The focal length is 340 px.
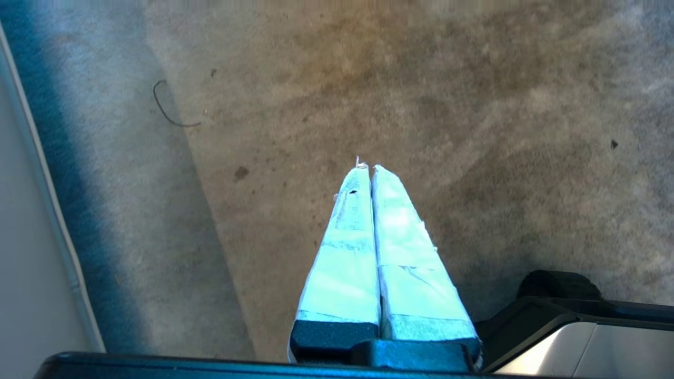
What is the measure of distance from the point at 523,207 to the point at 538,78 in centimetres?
21.7

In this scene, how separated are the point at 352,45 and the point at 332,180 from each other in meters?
0.228

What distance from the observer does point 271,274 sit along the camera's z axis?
57.8 centimetres

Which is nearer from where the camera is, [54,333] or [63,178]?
[54,333]

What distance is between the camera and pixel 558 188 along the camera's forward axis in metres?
0.569

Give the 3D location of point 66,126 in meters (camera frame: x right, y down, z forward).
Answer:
(-0.461, -0.116, 0.578)

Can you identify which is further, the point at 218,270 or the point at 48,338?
the point at 218,270

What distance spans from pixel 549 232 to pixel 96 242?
77.2 cm

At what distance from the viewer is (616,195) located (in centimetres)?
56.8

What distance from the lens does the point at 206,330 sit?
1.907ft

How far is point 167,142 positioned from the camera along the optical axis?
1.887 ft

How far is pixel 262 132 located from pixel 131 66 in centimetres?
25.0

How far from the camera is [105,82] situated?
57.5 centimetres

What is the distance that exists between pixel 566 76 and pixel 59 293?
79.5 cm

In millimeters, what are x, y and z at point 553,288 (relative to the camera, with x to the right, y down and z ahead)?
(309, 134, 481)

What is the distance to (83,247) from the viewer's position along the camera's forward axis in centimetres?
58.1

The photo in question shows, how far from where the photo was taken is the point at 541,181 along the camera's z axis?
0.569 m

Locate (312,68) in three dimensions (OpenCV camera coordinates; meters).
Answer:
(-0.040, -0.210, 0.568)

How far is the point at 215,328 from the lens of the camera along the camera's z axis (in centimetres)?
58.1

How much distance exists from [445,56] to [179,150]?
474mm

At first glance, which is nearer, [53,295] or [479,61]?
[53,295]

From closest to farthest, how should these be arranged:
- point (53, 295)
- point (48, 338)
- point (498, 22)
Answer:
point (48, 338) < point (53, 295) < point (498, 22)

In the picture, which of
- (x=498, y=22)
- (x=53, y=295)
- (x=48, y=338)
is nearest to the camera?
(x=48, y=338)
